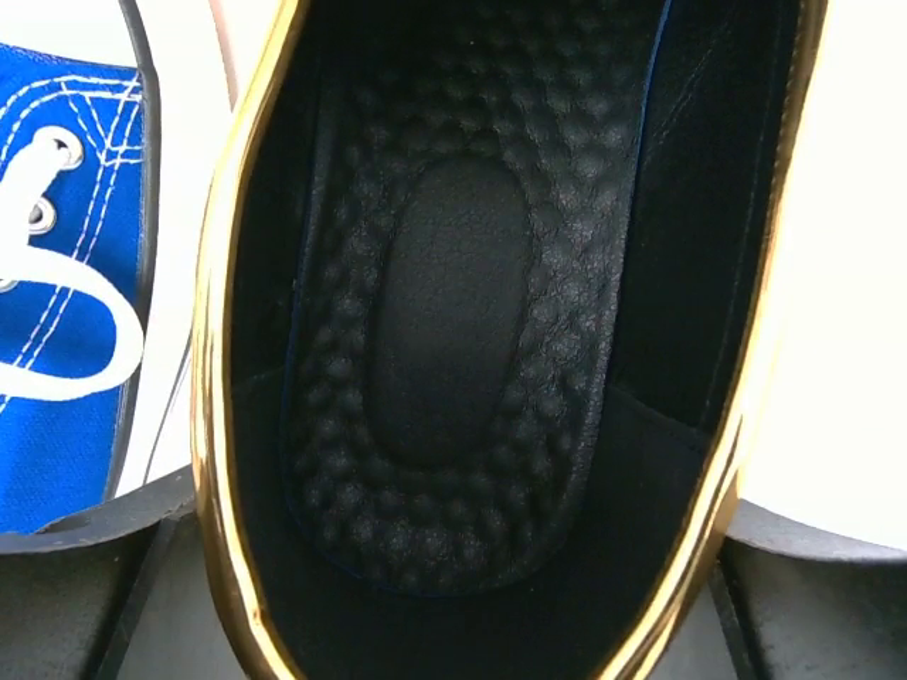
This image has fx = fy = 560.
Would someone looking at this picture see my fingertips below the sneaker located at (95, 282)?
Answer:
Yes.
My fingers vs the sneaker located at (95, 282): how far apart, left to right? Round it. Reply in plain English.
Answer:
Relative to the jaws, the side-to-side position of the sneaker located at (95, 282) is 0.08m left.
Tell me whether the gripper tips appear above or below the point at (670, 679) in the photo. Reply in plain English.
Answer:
In the photo, the gripper tips are above the point at (670, 679).
